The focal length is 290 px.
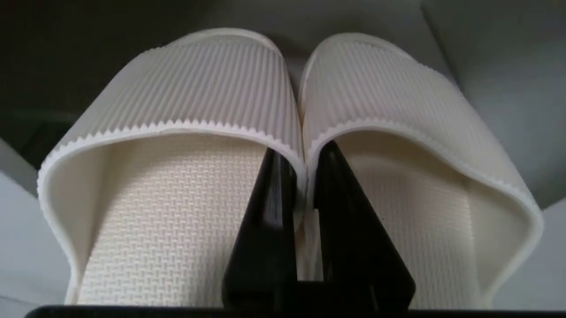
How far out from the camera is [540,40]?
0.206 meters

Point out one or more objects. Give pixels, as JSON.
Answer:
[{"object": "cream slippers", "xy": [212, 97]}]

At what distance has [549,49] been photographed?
20.0cm

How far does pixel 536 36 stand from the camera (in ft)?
0.687
